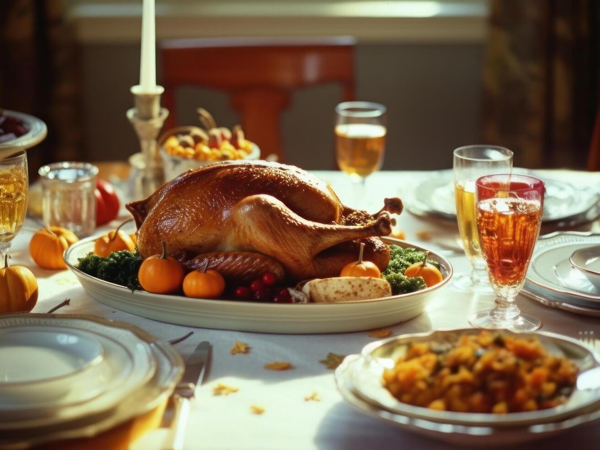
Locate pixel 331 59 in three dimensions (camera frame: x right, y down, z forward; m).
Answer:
(0.10, -0.53, 2.76)

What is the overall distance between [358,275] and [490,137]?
2414 mm

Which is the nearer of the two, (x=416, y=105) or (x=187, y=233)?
(x=187, y=233)

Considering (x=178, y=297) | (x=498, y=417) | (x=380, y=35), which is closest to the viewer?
(x=498, y=417)

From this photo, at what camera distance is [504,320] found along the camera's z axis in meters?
1.30

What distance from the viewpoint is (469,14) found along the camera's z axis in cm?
361

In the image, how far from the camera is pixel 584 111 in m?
3.50

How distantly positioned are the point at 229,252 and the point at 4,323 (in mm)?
349

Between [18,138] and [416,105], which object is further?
[416,105]

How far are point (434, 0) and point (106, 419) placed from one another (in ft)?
10.4

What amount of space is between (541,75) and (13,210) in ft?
8.18

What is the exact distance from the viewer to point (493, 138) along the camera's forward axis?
11.7 ft

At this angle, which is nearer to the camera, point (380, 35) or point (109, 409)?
point (109, 409)

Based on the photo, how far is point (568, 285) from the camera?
4.53 ft

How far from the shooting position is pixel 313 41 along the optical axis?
2801mm

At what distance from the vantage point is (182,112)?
3799mm

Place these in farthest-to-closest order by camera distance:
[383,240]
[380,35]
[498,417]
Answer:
[380,35], [383,240], [498,417]

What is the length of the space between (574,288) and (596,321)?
8cm

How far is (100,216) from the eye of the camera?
185 cm

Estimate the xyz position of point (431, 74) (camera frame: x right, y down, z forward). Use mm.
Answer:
(578, -664, 3768)

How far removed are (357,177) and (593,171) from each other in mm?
877

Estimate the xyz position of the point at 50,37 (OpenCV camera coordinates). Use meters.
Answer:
(-0.99, -0.74, 3.38)

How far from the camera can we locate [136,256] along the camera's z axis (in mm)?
1406
